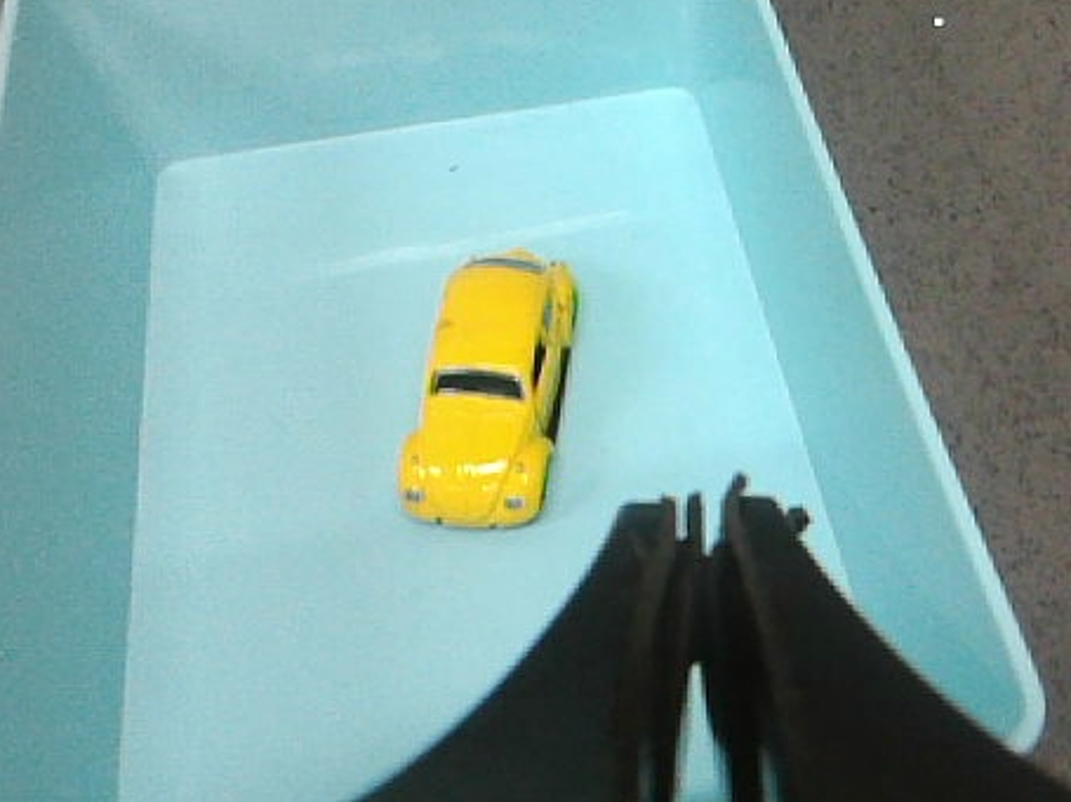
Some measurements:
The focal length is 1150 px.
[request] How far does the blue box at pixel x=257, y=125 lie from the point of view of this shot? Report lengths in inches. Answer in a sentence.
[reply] The blue box at pixel x=257, y=125 lies at roughly 17.9 in from the camera.
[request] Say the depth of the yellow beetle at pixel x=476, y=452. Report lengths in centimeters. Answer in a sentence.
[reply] From where the picture was taken, the yellow beetle at pixel x=476, y=452 is about 36.0 cm away.
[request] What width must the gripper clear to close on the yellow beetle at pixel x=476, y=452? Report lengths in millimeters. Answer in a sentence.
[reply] The real width of the yellow beetle at pixel x=476, y=452 is roughly 46 mm.
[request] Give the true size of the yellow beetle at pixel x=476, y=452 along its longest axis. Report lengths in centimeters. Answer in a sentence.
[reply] A ruler laid along the yellow beetle at pixel x=476, y=452 would read about 9.5 cm.
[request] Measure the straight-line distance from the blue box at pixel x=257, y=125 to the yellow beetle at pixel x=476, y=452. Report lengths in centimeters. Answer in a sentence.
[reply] The estimated distance from the yellow beetle at pixel x=476, y=452 to the blue box at pixel x=257, y=125 is 18.3 cm.
